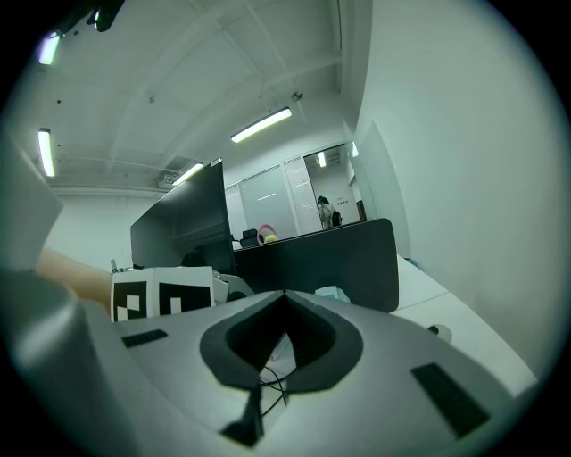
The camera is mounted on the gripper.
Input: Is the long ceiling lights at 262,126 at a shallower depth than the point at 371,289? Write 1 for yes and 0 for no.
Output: 0
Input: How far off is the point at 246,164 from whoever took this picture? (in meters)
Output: Approx. 2.990 meters.
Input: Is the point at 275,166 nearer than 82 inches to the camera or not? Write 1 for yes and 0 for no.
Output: 0
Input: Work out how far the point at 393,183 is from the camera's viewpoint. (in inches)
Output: Approx. 57.6 inches.
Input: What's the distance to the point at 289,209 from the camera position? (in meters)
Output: Approx. 2.734 meters.
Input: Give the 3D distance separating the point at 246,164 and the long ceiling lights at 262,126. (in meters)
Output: Approx. 1.161 meters.
